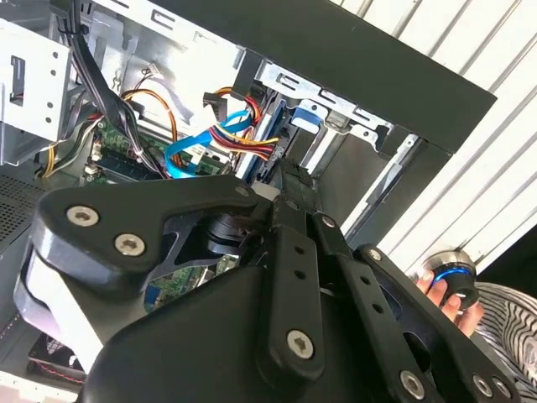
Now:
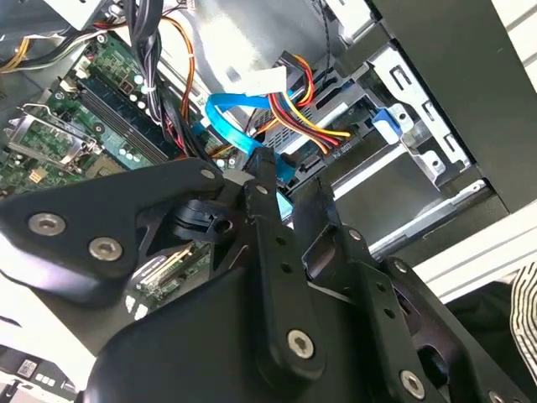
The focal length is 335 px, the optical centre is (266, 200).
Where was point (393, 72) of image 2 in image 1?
[279, 80]
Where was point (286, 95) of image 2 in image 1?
[219, 126]
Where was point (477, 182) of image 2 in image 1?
[409, 137]
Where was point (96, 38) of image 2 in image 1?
[96, 126]
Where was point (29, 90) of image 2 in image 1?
[69, 181]
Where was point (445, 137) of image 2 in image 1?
[354, 111]
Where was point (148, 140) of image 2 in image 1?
hidden
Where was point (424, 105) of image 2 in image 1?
[320, 93]
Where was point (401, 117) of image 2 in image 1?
[313, 108]
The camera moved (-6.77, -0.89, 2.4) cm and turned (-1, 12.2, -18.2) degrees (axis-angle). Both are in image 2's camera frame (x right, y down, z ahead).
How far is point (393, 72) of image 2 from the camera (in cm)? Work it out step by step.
Same point in image 1: (279, 80)
Lens distortion: small
Without the rotation = (279, 80) rotated by (1, -12.2, 18.2) degrees = (247, 72)
Disparity in x = 247 − 393 = -146 px
Pixels from centre = 247 − 266 = -19 px
Depth = (focal length × move right − pixels from centre × move ahead) ÷ disparity = (335 × (-6.77) − (-19) × 2.4) ÷ (-146) = (-2267.95 − (-45.6)) ÷ (-146) = -2222.35 ÷ (-146) = 15.2 cm
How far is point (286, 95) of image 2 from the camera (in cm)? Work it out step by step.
Same point in image 1: (219, 126)
Lens distortion: small
Without the rotation = (219, 126) rotated by (1, -12.2, 18.2) degrees = (172, 93)
Disparity in x = 172 − 286 = -114 px
Pixels from centre = 172 − 266 = -94 px
Depth = (focal length × move right − pixels from centre × move ahead) ÷ disparity = (335 × (-6.77) − (-94) × 2.4) ÷ (-114) = (-2267.95 − (-225.6)) ÷ (-114) = -2042.35 ÷ (-114) = 17.9 cm
